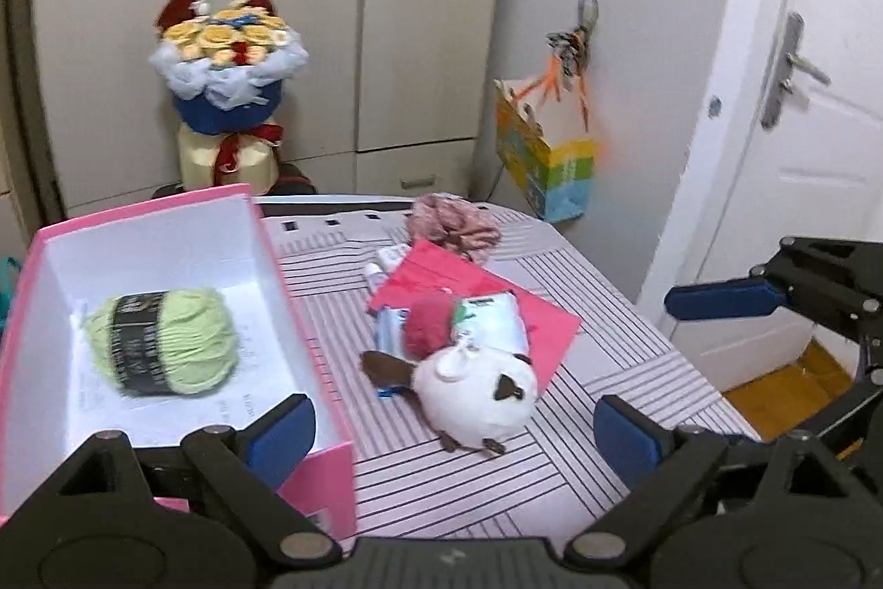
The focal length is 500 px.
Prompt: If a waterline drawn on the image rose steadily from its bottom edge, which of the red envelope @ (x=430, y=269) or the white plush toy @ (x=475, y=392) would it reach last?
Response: the red envelope

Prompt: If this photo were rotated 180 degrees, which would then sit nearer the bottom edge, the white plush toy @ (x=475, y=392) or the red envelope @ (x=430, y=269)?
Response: the red envelope

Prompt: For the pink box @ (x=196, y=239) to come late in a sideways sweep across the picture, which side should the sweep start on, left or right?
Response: right

